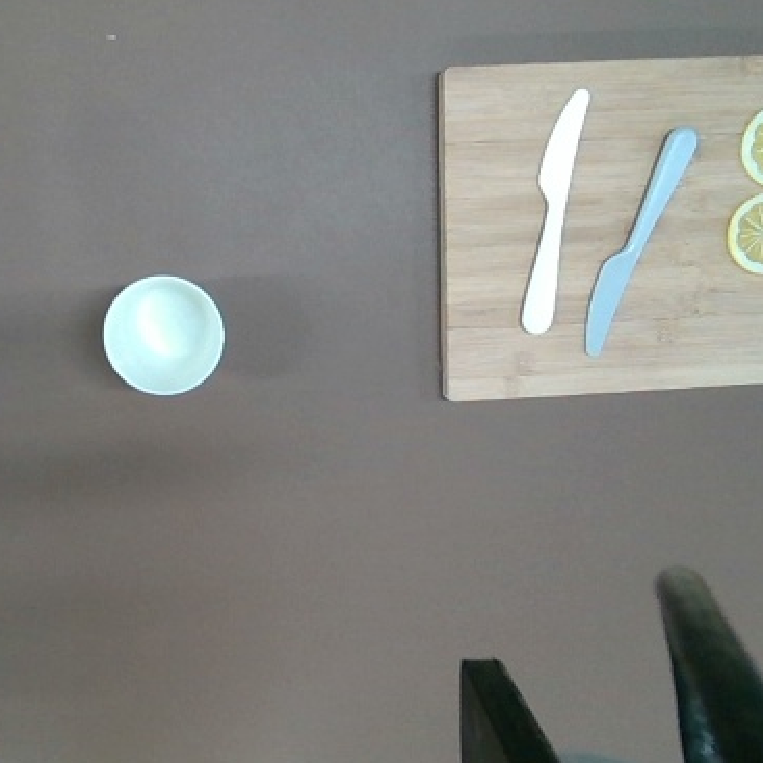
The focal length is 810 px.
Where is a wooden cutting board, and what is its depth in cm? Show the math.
Pixel: (701, 323)
Edge pixels: (662, 61), (674, 388)
Apparent span = sqrt((674 - 662)**2 + (388 - 61)**2) = 327 px
True span ~ 23.7 cm
Distance from the camera = focal length * true span / apparent span = 810 * 23.7 / 327 = 58.7 cm
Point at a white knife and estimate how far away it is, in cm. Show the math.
Pixel: (558, 156)
Edge pixels: (532, 333), (570, 97)
Apparent span = sqrt((570 - 532)**2 + (333 - 97)**2) = 239 px
True span ~ 16.8 cm
Distance from the camera = focal length * true span / apparent span = 810 * 16.8 / 239 = 56.9 cm
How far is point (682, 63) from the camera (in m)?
0.564
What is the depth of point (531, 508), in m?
0.629
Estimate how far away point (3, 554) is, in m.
0.613
